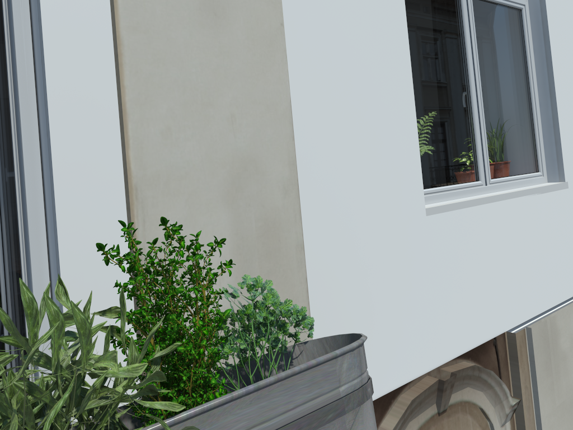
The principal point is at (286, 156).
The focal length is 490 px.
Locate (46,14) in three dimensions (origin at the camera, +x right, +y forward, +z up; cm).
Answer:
(-70, 144, 41)

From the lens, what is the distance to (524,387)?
275 centimetres

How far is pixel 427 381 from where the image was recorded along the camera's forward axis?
229cm

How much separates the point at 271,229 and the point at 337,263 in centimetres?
44

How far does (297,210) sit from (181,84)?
2.05 ft

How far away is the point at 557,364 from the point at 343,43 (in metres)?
2.33

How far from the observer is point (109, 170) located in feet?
4.96

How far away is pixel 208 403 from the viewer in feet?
1.61

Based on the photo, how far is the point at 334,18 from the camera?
7.08 ft

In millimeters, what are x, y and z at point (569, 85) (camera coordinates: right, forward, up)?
(2053, 3568, 509)

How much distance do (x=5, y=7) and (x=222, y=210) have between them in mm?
937

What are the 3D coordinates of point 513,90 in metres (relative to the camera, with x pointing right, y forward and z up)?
(1.54, 3.34, 0.45)

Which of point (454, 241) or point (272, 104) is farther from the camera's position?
point (454, 241)

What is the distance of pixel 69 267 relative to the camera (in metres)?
1.42

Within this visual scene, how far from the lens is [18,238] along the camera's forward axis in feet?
19.0

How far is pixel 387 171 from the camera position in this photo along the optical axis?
7.51 feet

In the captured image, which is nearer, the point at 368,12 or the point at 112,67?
the point at 112,67

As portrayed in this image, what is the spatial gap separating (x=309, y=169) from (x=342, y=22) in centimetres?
69

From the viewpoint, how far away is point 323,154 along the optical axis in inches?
80.8

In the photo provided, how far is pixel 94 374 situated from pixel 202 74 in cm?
128

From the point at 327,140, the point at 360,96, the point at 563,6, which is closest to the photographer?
the point at 327,140

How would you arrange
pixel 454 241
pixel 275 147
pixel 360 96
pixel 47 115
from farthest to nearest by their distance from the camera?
1. pixel 454 241
2. pixel 360 96
3. pixel 275 147
4. pixel 47 115

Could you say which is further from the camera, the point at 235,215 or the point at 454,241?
the point at 454,241
